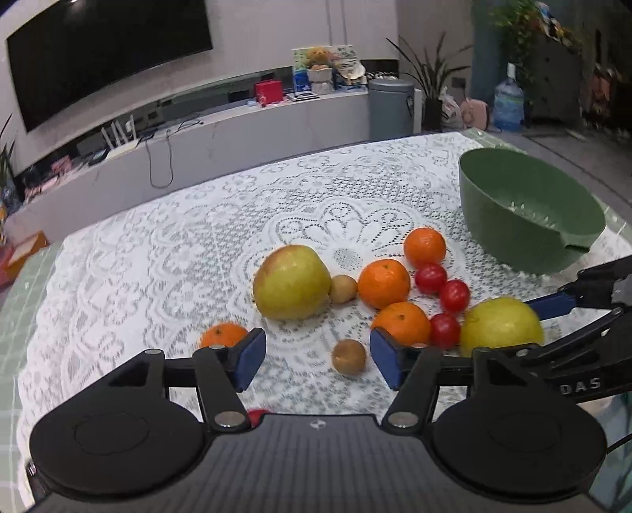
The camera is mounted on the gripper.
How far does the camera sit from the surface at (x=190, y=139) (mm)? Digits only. 1303
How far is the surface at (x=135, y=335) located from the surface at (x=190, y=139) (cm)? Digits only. 134.0
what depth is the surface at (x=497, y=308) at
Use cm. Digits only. 18.0
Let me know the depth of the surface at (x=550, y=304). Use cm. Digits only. 17.2
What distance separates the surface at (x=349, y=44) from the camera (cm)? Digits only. 145.6
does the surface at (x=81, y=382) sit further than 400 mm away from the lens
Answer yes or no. No
